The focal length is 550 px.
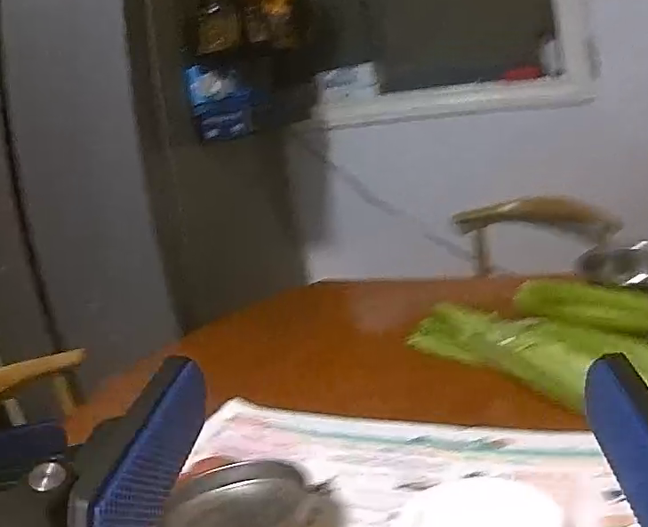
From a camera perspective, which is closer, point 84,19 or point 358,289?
point 358,289

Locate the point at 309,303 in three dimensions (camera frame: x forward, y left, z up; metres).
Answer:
(0.909, 0.024, -0.067)

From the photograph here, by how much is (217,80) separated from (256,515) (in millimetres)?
1073

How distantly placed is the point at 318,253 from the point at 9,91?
3.500 ft

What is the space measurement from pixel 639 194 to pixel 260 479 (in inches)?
53.35

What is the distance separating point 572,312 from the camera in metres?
0.61

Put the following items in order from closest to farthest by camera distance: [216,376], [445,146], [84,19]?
1. [216,376]
2. [84,19]
3. [445,146]

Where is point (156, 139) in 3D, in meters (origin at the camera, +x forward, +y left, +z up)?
(1.113, 0.366, 0.256)

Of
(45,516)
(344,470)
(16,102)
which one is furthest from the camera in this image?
(16,102)

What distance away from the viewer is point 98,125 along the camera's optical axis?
3.582 ft

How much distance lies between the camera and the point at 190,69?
1195 mm

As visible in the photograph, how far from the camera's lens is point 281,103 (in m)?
1.33

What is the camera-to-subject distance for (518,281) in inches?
33.55

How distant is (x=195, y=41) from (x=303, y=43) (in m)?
0.43

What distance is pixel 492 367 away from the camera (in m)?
0.60

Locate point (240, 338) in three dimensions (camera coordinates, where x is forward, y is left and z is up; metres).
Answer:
(0.813, 0.127, -0.113)

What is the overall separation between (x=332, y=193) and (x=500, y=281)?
89.2cm

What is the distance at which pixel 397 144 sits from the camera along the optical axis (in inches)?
61.51

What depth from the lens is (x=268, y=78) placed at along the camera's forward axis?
1.55 meters

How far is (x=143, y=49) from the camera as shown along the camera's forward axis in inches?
41.56

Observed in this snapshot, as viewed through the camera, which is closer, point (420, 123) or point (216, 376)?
point (216, 376)

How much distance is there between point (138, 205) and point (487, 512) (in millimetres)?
964
